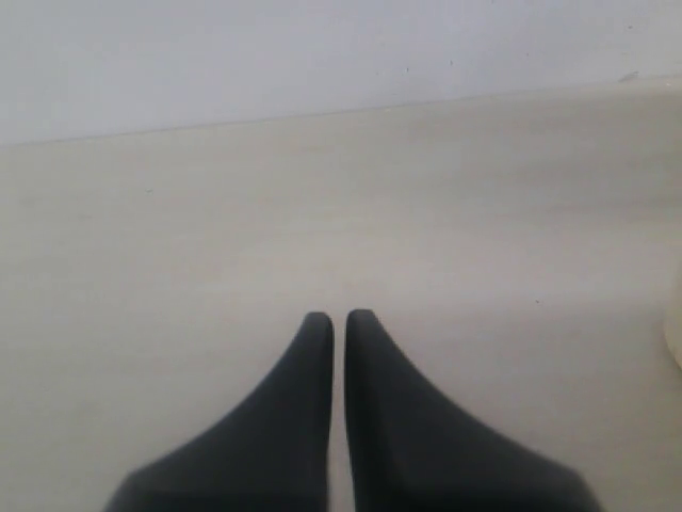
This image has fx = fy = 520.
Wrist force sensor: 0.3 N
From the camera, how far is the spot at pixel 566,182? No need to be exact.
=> 484 mm
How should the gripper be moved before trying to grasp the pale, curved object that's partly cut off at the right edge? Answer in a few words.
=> Move right to see it fully
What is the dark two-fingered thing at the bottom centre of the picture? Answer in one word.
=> Gripper
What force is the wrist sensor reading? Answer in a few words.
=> 0.3 N
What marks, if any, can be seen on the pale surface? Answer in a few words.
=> A few small dark specks
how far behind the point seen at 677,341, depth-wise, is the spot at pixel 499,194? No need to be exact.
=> 169 mm
